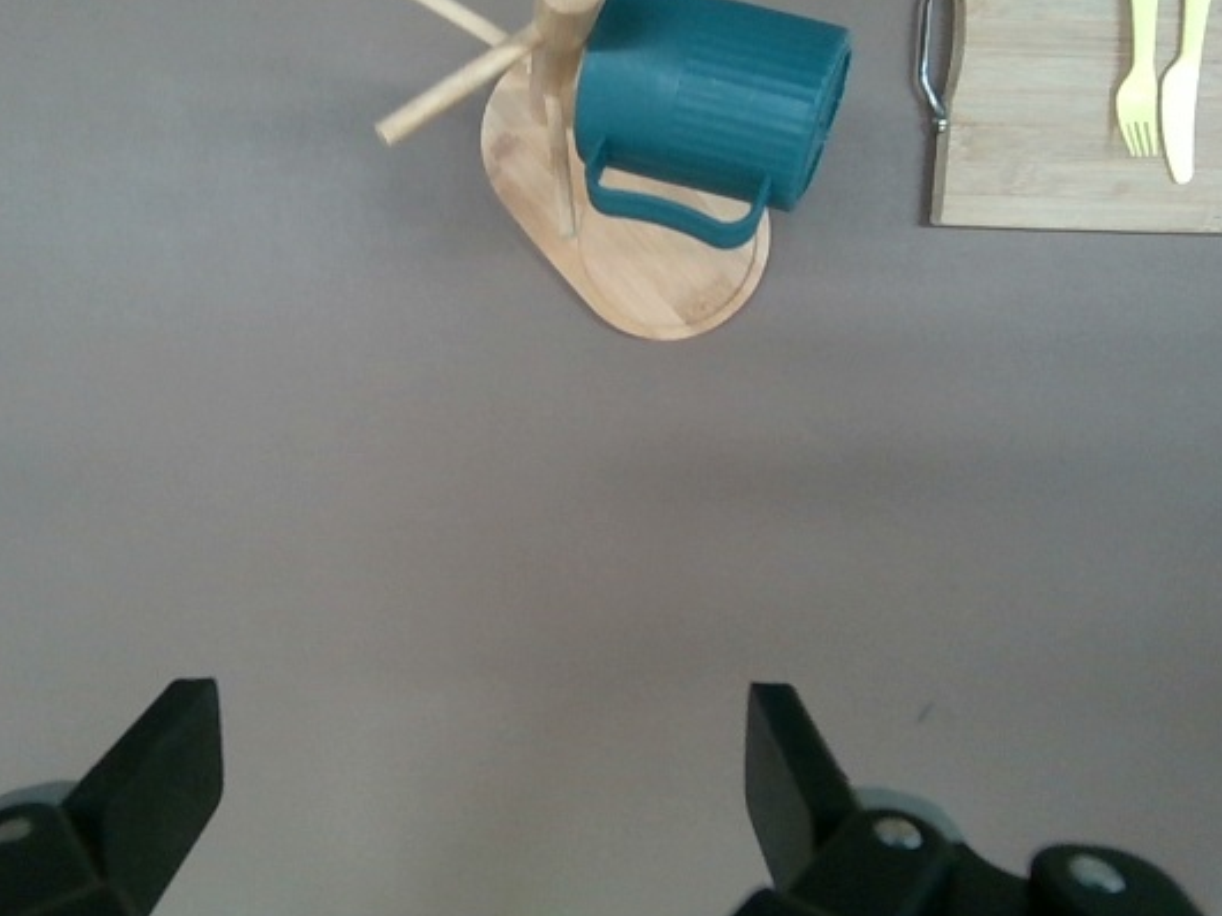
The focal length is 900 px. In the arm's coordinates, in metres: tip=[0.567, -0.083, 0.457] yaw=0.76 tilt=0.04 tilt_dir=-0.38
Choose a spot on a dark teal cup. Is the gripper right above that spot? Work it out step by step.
Dark teal cup: at (707, 90)
Spot straight below the gripper: (514, 408)
Gap right in the image ≈ 0.081 m
Gap up in the image ≈ 0.156 m
Image right, in the arm's axes = (cos(yaw), sin(yaw)) = (cos(0.76), sin(0.76)) = (0.725, 0.689)
Image up, in the arm's axes = (-sin(yaw), cos(yaw)) = (-0.689, 0.725)
Move = gap right · image right + gap up · image up = 0.081 · (0.725, 0.689) + 0.156 · (-0.689, 0.725) = (-0.049, 0.169) m
Goal = tip + move = (0.567, -0.083) + (-0.049, 0.169) = (0.518, 0.086) m
Distance to move = √((-0.049)² + 0.169²) = 0.176 m
Lined up (within 0.02 m)? 0.176 ≥ 0.02, so no
